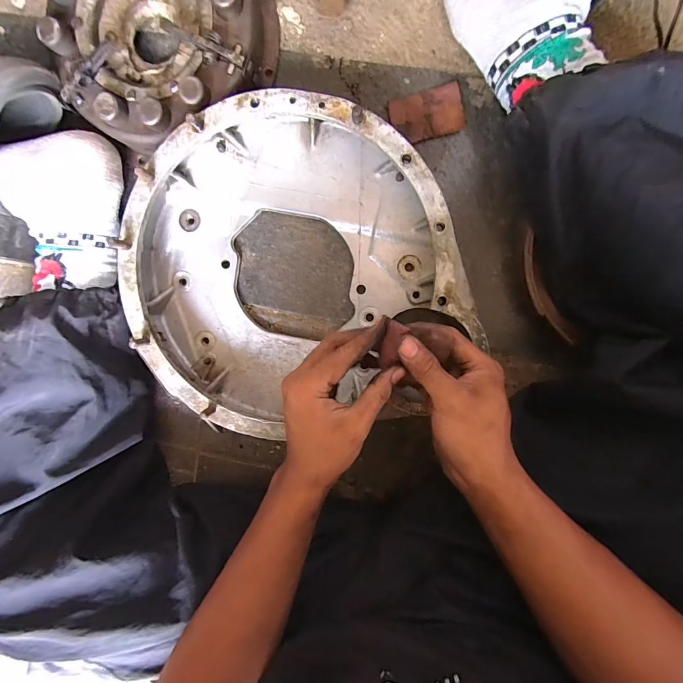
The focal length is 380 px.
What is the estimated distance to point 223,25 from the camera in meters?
0.389

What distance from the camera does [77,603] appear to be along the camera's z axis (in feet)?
1.223

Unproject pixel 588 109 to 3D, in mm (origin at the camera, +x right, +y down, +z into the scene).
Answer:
(195, -183, 297)

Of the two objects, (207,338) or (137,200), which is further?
(207,338)

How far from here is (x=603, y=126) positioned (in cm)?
30.4

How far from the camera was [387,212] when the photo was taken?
0.421 m

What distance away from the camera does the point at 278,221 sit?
0.450 m

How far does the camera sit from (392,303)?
0.440m

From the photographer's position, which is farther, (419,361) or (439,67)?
(439,67)

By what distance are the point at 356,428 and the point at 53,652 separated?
37.7 centimetres

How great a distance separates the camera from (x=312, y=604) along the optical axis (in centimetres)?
34.4

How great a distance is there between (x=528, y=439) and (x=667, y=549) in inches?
5.16

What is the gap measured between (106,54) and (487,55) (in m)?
0.394

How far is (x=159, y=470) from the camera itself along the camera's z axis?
0.485 meters

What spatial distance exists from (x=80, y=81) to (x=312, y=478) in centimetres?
47.0

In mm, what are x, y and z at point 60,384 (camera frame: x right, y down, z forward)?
(-295, 45, 396)

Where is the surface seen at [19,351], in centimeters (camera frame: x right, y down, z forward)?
(-32.5, 1.0, 38.0)

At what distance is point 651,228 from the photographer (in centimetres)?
29.9

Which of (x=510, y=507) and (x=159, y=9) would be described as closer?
(x=510, y=507)

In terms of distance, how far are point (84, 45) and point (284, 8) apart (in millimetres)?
217

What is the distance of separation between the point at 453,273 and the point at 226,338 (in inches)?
10.99
